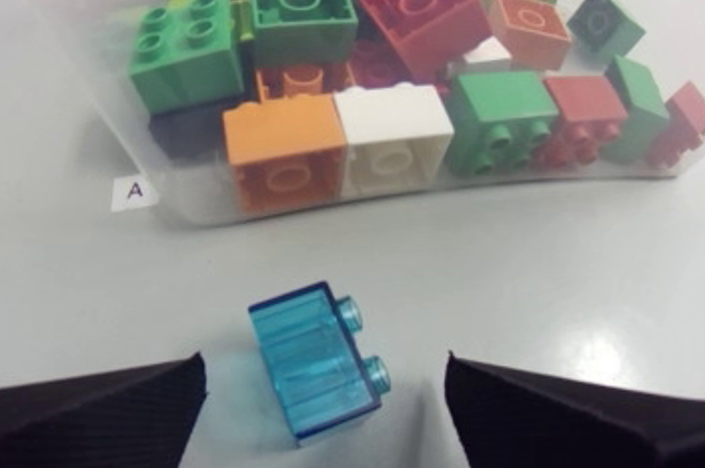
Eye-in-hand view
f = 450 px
the blue brick near (311, 365) how wide
Report lengths in inches.
Answer:
That'd be about 0.8 inches.
i need the depth for the blue brick near (311, 365)
Report lengths in inches.
Answer:
About 3.7 inches from the camera.
Is it the small label near (129, 193) or the container near (393, 141) that's closer to the camera?
Answer:
I'd say the container.
What's the real length of the blue brick near (311, 365), longest dimension, in inches?
Answer:
Around 1.2 inches, longest side.
